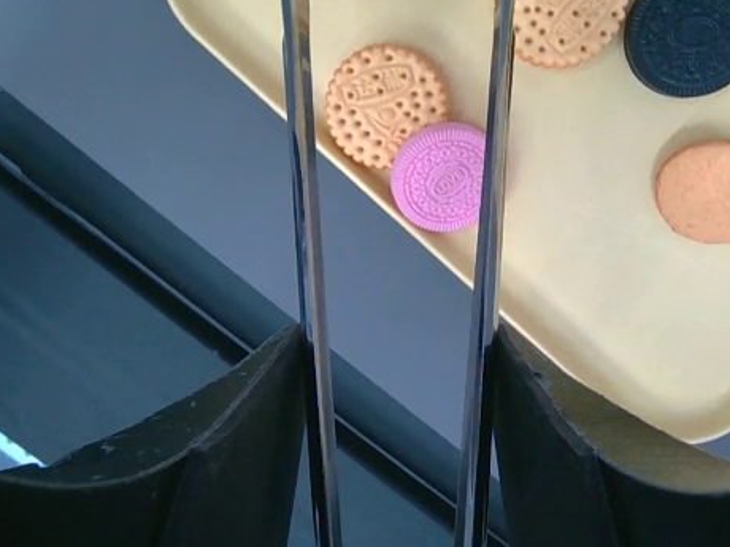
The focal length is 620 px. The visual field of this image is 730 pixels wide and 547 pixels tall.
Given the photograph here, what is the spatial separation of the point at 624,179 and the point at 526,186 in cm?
3.9

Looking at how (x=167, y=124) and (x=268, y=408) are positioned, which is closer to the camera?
(x=268, y=408)

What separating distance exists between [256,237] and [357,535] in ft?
0.538

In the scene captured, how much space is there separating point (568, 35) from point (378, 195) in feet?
0.307

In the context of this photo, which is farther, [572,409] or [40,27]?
[40,27]

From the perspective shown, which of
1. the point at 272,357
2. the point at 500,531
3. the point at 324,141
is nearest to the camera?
the point at 272,357

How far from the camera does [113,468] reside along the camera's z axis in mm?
69

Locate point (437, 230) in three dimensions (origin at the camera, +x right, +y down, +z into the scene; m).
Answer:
(0.030, -0.017, 0.251)

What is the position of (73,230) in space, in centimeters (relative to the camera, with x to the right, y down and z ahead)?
(-13.7, -2.1, 30.4)

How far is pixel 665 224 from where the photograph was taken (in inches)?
9.54

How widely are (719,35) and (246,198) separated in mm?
196

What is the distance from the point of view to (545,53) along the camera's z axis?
22.0 cm

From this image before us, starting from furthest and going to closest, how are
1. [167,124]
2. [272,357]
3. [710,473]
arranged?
[167,124], [272,357], [710,473]

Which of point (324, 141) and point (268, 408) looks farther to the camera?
point (324, 141)

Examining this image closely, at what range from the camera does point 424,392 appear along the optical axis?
0.962ft

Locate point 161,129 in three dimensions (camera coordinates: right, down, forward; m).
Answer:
(-0.087, -0.062, 0.272)

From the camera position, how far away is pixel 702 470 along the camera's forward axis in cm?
6.6

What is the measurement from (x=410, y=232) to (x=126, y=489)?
20.5 cm

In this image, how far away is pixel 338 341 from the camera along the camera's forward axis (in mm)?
293

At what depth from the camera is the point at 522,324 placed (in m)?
0.264

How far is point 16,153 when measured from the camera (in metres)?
0.304

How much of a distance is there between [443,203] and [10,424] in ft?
0.843

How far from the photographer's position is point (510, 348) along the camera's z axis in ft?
0.405
